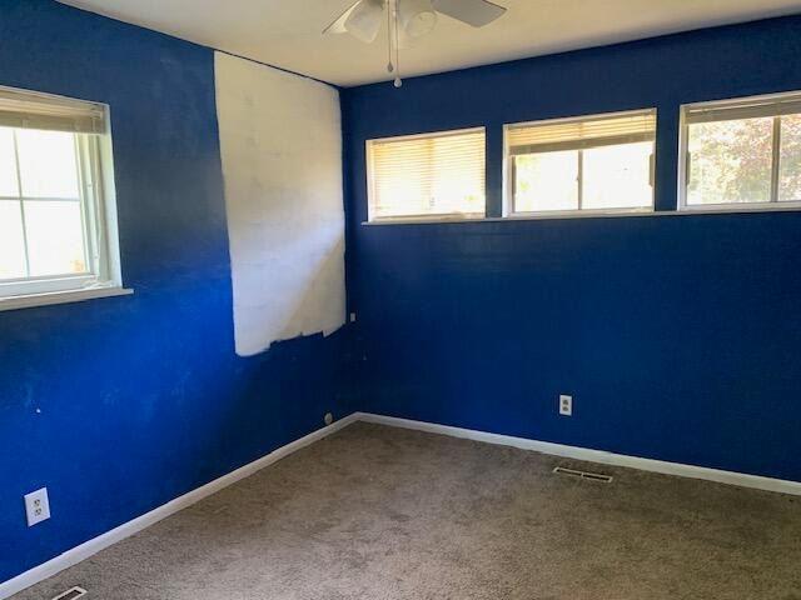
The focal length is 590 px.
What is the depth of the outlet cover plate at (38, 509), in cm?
240.0
